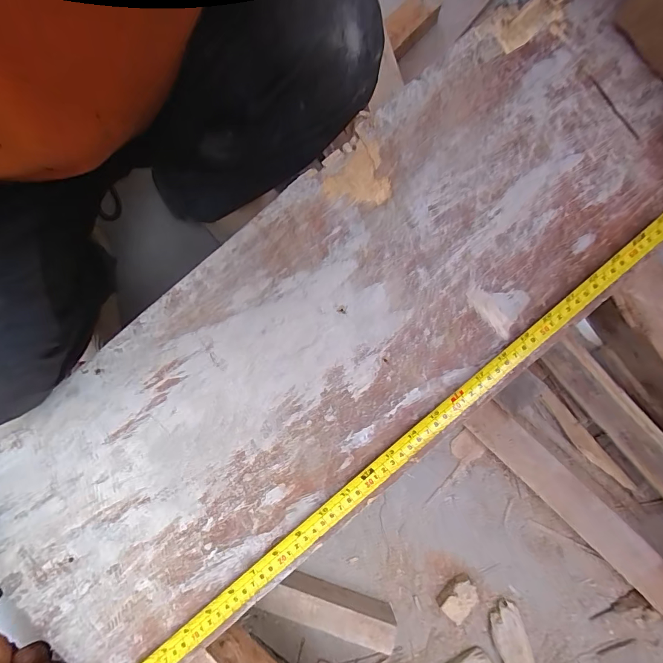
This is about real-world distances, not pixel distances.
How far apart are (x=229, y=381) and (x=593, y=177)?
366 mm

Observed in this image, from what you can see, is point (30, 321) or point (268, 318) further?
point (268, 318)

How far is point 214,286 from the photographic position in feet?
1.090

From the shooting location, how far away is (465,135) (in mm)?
342

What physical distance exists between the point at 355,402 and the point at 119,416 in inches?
8.04

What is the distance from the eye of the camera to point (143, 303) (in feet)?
2.133

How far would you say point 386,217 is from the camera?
1.109 feet

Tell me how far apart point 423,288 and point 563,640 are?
0.592m

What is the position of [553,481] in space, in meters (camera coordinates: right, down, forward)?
(0.318, 0.216, 0.559)

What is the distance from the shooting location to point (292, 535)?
0.330 m

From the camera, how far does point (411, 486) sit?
23.69 inches

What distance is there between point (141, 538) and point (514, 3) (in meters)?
1.135

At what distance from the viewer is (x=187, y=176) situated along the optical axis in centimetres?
59.4

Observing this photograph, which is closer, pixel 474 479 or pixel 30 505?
pixel 30 505

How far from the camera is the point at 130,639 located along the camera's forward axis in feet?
1.079

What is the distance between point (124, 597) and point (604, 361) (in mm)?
703

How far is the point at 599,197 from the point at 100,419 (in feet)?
1.563

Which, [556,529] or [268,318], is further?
[556,529]

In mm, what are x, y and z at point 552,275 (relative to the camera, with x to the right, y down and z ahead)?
(193, -49, 342)

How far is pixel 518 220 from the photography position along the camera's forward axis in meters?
0.342

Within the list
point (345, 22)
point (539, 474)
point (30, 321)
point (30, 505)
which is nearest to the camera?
point (30, 321)

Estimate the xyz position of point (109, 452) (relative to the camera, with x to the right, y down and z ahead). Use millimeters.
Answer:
(-192, 104, 328)

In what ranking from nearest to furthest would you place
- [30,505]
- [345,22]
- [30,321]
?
1. [30,321]
2. [345,22]
3. [30,505]
